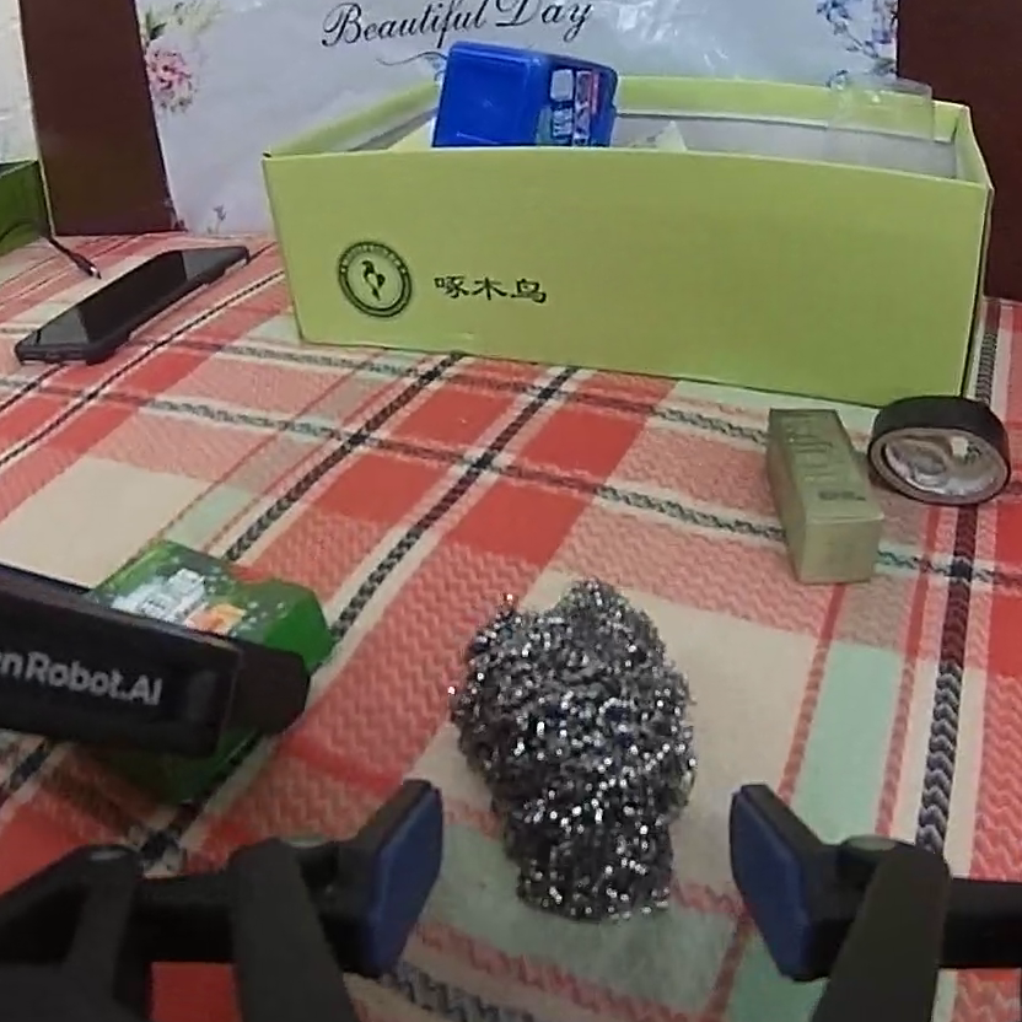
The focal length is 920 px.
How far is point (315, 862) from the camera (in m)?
0.09
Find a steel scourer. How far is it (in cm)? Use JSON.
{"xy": [581, 742], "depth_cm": 14.8}
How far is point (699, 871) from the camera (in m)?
0.17
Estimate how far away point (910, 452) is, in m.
0.27
